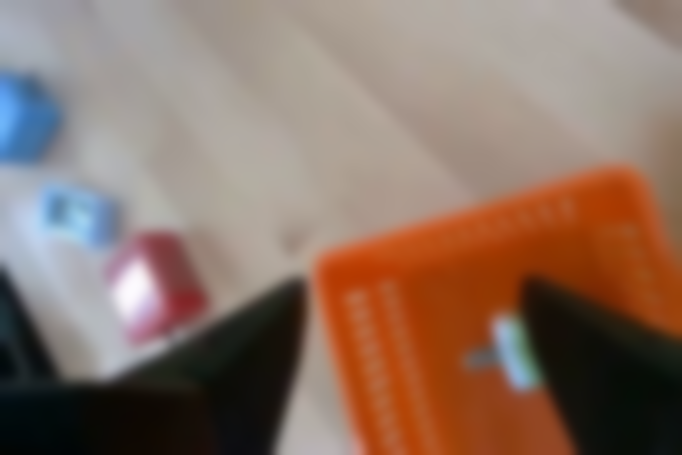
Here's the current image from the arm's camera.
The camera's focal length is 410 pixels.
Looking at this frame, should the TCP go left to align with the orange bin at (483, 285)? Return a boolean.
false
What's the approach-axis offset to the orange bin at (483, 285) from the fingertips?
70 mm more.
